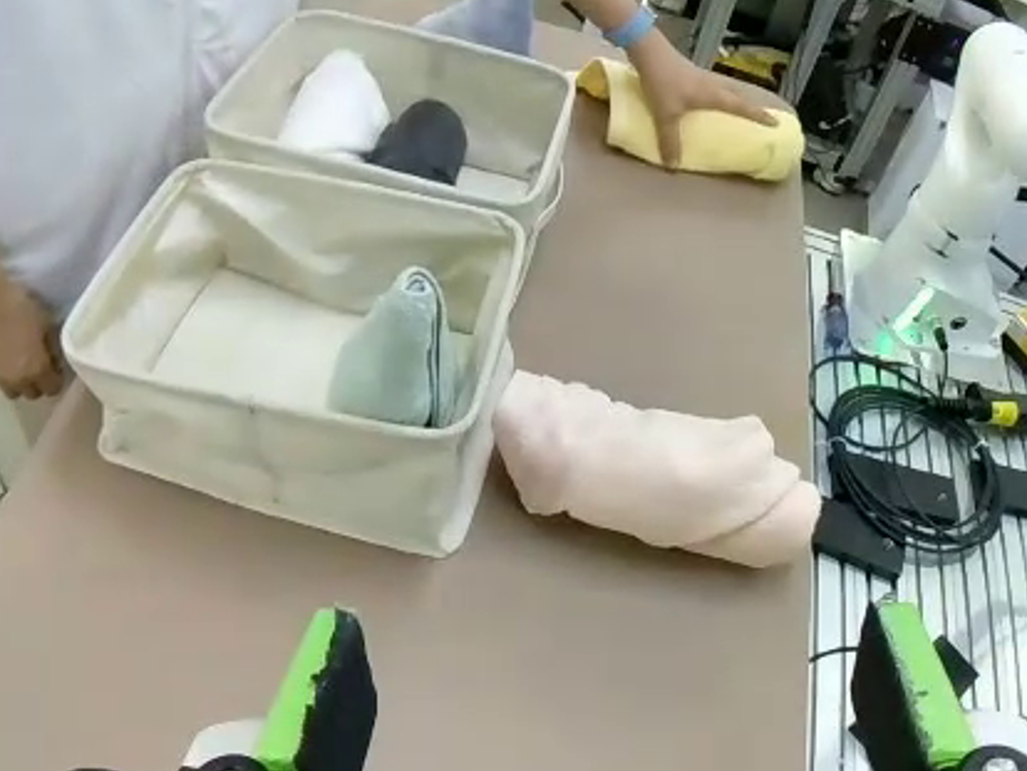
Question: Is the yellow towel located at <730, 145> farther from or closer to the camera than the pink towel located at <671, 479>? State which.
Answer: farther

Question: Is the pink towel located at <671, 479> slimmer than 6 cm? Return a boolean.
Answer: False

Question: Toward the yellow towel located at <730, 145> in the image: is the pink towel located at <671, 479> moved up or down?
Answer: up

